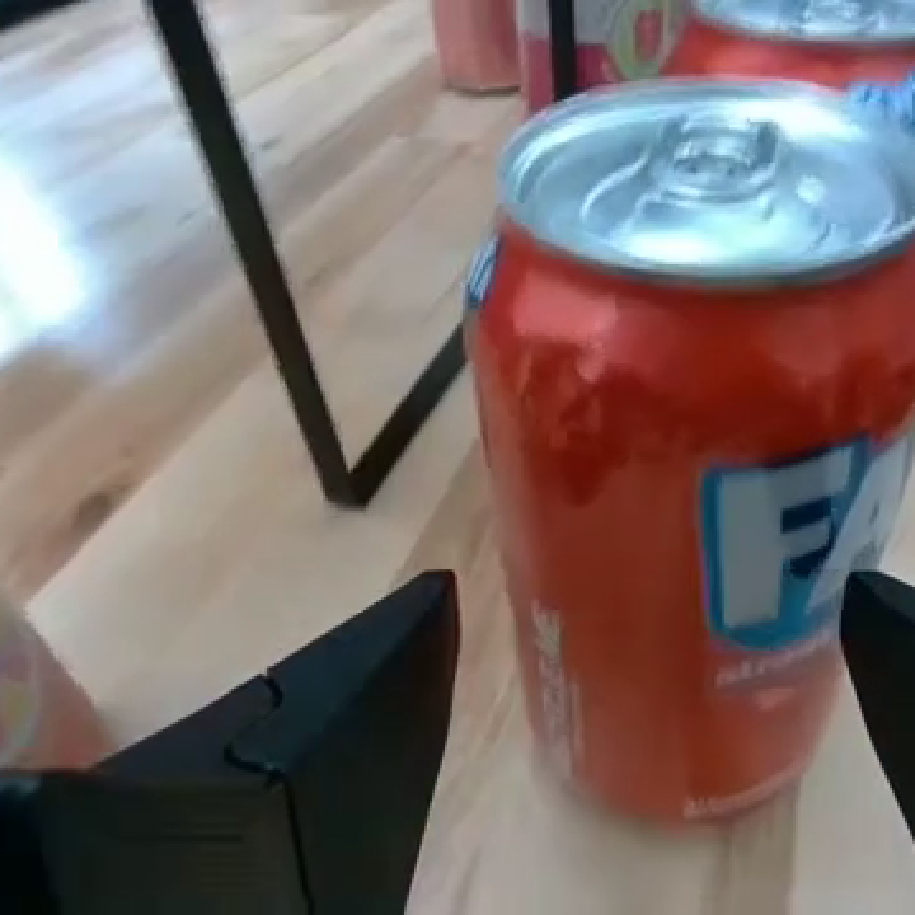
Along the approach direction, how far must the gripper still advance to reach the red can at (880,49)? Approx. 10.0 cm
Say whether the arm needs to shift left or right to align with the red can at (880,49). Right
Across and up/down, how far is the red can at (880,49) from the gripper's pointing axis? 5.6 cm right / 7.9 cm up
